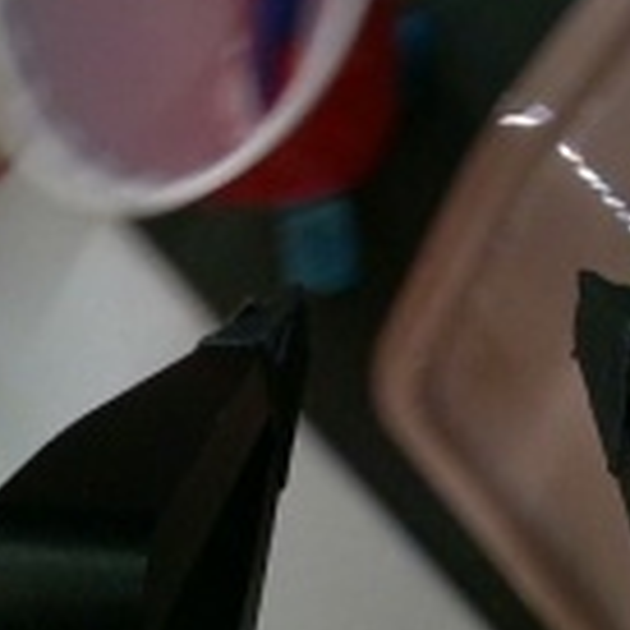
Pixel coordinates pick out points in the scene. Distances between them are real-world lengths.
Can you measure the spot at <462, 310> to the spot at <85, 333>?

Approximately 137 millimeters.

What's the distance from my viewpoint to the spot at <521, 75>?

About 223 millimeters.

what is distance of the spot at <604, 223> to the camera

Depth: 212 millimeters.

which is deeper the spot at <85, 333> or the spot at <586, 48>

The farther one is the spot at <85, 333>.

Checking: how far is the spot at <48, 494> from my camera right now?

The camera is 84 millimeters from the spot at <48, 494>.

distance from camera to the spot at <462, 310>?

Looks like 225 millimeters.

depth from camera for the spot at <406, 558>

Depth: 228 millimeters.

